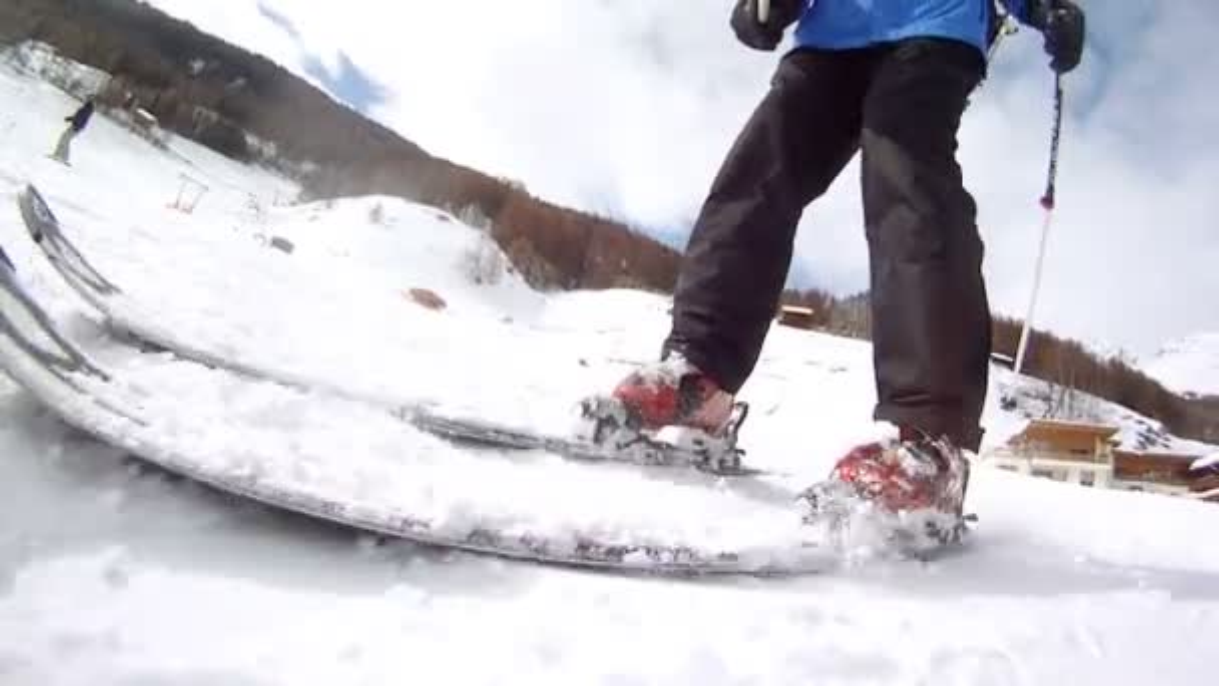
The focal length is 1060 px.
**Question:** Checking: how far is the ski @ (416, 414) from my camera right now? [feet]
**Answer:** 6.5

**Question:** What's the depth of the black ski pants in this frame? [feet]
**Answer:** 5.9

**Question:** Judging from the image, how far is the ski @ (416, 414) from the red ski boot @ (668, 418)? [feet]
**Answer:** 1.5

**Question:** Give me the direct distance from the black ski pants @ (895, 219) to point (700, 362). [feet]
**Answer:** 1.5

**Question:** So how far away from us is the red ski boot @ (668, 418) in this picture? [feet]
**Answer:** 6.5

